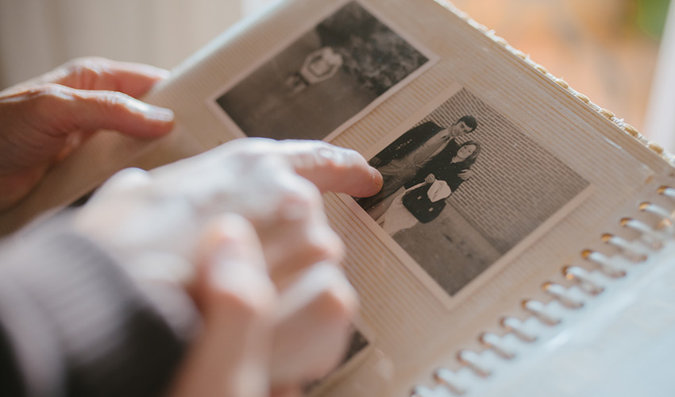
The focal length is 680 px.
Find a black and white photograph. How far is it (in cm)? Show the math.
Location: (466, 190)
Edges: (366, 211), (571, 168)
Span in the image = sqrt((571 - 366)**2 + (211 - 168)**2) = 209 px
True span ~ 9.0 cm
Depth = focal length * true span / span in the image = 680 * 9.0 / 209 = 29.3 cm
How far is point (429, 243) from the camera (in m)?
0.288
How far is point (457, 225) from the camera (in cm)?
28.7
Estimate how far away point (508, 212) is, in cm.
28.2
